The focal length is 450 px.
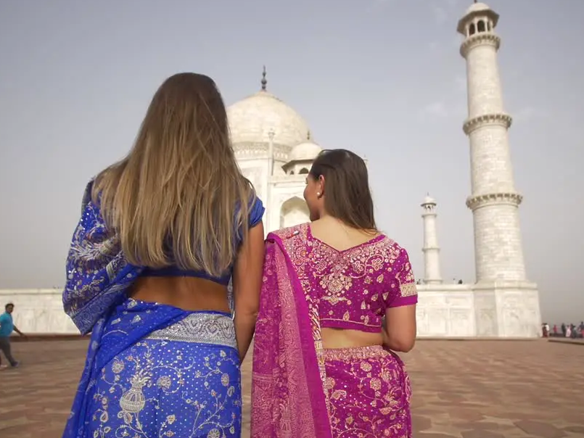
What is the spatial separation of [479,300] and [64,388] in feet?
53.5

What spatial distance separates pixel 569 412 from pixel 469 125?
17.6 meters

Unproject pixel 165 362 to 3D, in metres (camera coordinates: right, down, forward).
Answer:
(-0.33, 0.37, 1.18)

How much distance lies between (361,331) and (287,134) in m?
28.4

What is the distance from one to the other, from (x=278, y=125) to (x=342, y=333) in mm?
28632

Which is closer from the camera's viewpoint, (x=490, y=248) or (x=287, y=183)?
(x=490, y=248)

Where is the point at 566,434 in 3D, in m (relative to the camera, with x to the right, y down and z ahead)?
(2.01, 1.57, 3.11)

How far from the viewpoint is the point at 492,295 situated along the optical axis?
56.6 ft

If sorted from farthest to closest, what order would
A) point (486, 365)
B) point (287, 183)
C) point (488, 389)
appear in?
point (287, 183) > point (486, 365) > point (488, 389)

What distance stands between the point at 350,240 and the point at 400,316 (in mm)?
323

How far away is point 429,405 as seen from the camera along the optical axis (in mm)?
4225

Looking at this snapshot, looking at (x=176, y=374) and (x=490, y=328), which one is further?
(x=490, y=328)

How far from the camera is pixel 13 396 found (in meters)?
4.87

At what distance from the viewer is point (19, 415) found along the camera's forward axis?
3900 millimetres

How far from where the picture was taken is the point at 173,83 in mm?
1455

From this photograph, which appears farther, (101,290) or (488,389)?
(488,389)

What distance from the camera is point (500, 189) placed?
17976 millimetres

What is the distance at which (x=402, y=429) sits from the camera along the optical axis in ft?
4.72

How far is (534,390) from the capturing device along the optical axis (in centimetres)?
502

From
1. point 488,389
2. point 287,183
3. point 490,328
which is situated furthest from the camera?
point 287,183

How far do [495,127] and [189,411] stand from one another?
2034 cm

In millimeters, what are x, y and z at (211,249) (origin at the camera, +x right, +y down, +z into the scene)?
(-217, 83, 1250)

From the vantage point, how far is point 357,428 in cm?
141
